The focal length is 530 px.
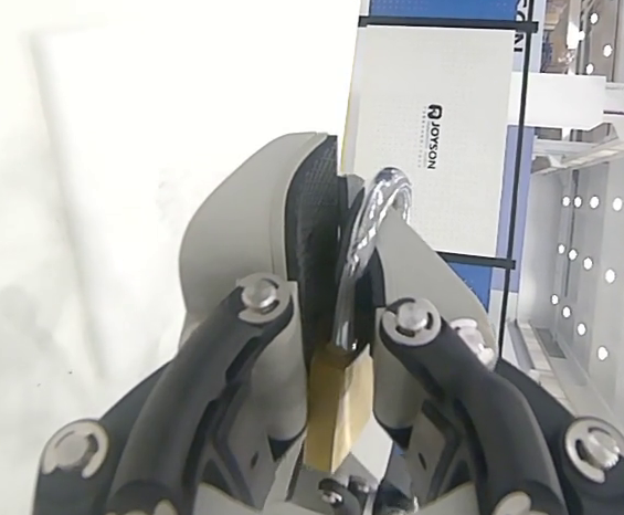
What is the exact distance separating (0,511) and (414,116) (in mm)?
3154

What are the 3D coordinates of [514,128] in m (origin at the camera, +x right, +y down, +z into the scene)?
(1.205, -0.760, 3.002)

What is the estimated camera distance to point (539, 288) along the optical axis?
7109 millimetres

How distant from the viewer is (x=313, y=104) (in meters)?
0.600

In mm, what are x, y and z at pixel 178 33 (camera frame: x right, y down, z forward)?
(-83, -137, 316)

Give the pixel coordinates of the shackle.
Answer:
(374, 226)

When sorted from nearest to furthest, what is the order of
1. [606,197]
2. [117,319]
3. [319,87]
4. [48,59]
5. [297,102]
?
1. [48,59]
2. [117,319]
3. [297,102]
4. [319,87]
5. [606,197]

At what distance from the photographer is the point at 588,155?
19.887 feet

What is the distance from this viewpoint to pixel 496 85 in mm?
2989

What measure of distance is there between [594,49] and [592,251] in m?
2.602

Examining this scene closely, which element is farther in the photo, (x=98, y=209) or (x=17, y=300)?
(x=98, y=209)

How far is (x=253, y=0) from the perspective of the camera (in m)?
0.403

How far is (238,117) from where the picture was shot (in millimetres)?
420

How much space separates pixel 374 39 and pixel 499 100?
0.863m

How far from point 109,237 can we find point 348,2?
0.528 m

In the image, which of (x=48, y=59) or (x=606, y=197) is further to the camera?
(x=606, y=197)

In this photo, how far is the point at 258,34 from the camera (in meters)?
0.427

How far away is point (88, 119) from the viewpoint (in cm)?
26.1
